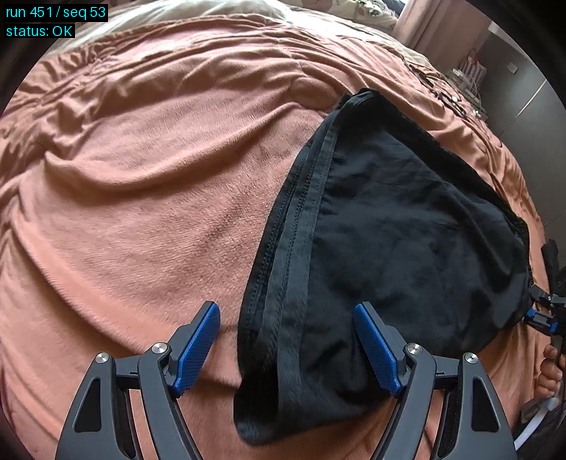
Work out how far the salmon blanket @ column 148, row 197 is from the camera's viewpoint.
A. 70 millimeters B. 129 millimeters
B. 129 millimeters
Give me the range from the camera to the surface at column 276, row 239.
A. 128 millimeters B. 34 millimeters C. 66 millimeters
A. 128 millimeters
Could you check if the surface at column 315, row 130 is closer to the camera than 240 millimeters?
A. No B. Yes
B. Yes
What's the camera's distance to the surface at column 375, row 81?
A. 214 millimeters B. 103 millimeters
A. 214 millimeters
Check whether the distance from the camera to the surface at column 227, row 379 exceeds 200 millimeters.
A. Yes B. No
B. No
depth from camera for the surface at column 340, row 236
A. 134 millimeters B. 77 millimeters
A. 134 millimeters
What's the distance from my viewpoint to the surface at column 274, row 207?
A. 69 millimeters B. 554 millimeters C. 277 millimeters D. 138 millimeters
D. 138 millimeters
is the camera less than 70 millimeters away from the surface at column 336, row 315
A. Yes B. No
B. No
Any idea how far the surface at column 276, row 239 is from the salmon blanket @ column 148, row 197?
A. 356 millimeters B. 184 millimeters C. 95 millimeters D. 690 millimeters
C. 95 millimeters
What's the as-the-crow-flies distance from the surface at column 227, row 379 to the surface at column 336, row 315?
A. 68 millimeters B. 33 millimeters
A. 68 millimeters
